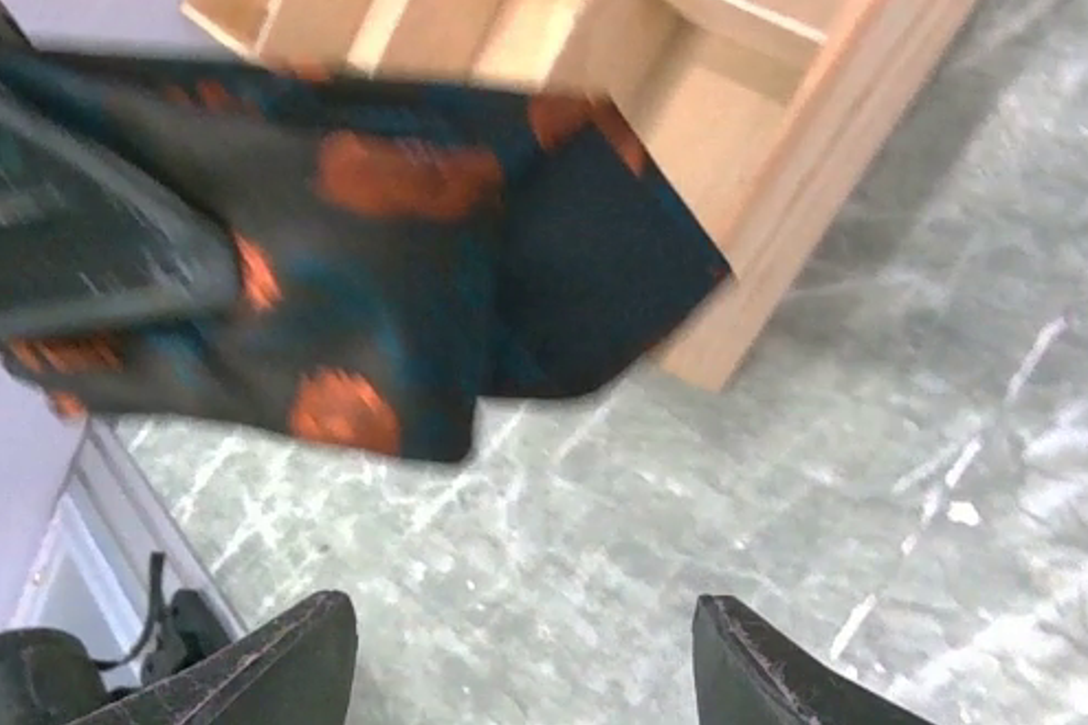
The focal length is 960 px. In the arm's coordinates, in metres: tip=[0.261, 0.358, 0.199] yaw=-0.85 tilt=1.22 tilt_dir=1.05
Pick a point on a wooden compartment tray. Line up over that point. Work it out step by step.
Wooden compartment tray: pixel (763, 71)
Spot straight below the gripper: (944, 664)
Error right in the picture: about -0.042 m
Error up in the picture: about 0.217 m
Picture right, in the arm's axes = (cos(yaw), sin(yaw)) = (cos(-0.85), sin(-0.85)) = (0.660, -0.751)
Picture up, in the arm's axes = (-sin(yaw), cos(yaw)) = (0.751, 0.660)
Move = error right * picture right + error up * picture up = -0.042 * (0.660, -0.751) + 0.217 * (0.751, 0.660) = (0.135, 0.175) m
Target = tip + move = (0.261, 0.358) + (0.135, 0.175) = (0.396, 0.533) m
Distance to move = sqrt(0.135^2 + 0.175^2) = 0.221 m
Lined up to begin with (within 0.02 m)? 0.221 >= 0.02, so no
